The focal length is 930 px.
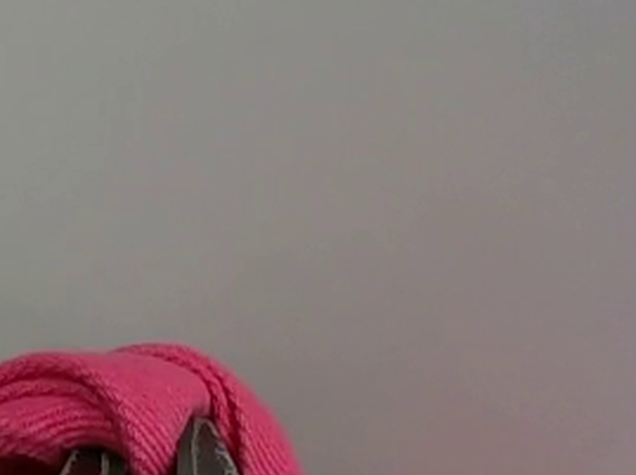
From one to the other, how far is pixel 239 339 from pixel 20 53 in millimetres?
138

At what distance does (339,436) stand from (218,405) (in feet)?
0.519

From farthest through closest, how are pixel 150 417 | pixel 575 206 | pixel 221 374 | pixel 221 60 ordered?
pixel 221 60, pixel 575 206, pixel 221 374, pixel 150 417

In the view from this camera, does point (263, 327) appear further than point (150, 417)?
Yes

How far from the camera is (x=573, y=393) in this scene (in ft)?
0.830

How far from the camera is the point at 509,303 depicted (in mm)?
255

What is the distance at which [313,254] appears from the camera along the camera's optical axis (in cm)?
28.8

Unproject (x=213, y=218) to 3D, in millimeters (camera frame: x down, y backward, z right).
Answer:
(-6, -308, -35)

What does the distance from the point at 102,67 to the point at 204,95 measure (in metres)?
0.048

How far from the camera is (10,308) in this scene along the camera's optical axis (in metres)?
0.377

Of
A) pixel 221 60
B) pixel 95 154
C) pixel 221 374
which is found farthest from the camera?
pixel 95 154

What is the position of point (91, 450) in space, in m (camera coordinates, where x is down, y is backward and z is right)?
(0.029, -0.121, -0.031)

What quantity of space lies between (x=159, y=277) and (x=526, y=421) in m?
0.137

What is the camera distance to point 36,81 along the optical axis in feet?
1.120

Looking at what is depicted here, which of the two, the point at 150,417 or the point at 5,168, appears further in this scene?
the point at 5,168

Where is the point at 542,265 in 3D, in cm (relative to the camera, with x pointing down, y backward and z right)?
(0.8, -24.7, 5.6)

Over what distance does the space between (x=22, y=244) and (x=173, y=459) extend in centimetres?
26.7

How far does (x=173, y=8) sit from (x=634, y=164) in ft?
0.483

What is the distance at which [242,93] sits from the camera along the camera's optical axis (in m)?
0.288

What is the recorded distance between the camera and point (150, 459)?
115 millimetres

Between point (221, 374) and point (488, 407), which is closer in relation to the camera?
point (221, 374)

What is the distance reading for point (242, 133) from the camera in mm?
292

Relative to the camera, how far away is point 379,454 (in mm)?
292
